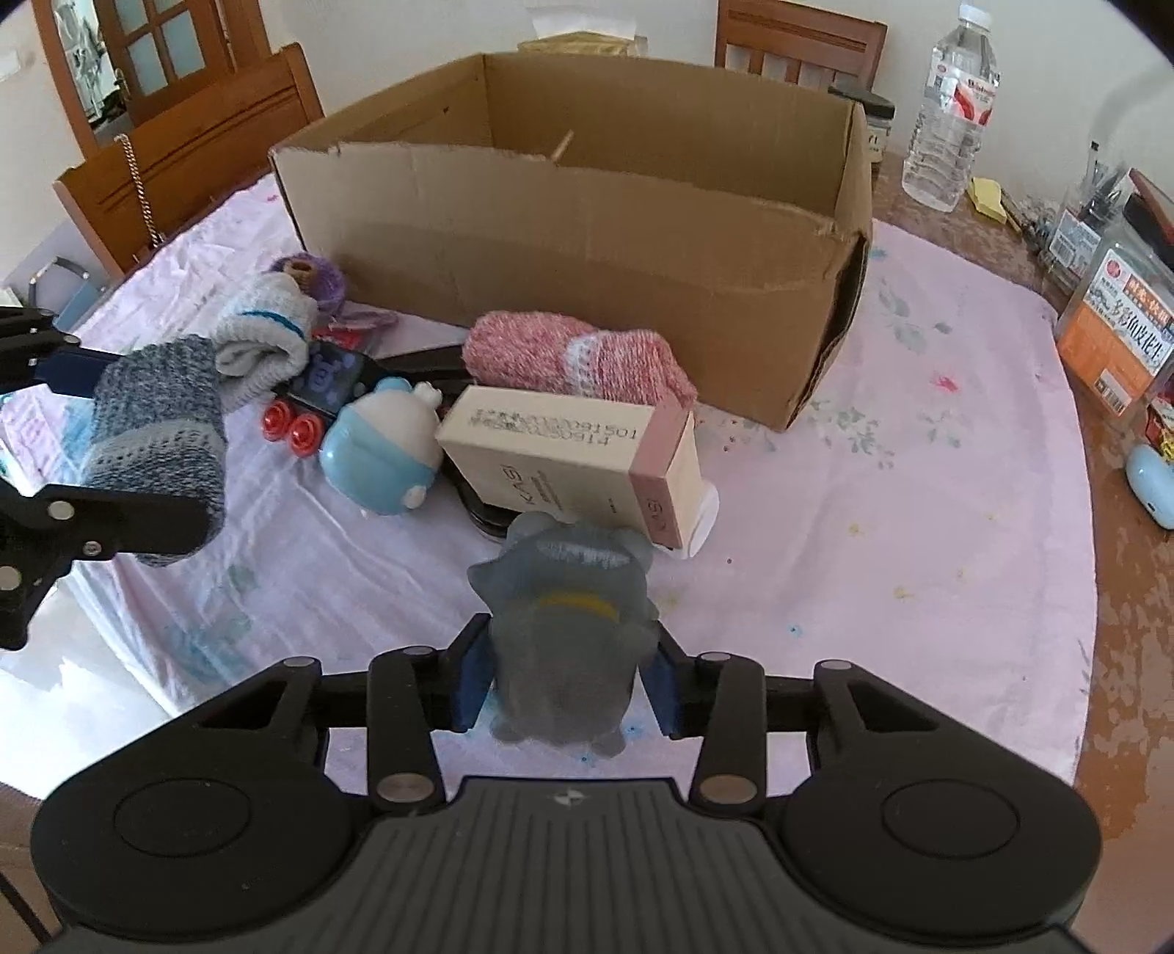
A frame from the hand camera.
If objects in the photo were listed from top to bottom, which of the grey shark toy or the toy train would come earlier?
the toy train
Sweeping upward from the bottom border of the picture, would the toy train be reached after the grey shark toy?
yes
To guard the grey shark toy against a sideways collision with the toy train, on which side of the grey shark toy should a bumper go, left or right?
left
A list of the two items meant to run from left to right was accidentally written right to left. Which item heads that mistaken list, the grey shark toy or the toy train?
the grey shark toy
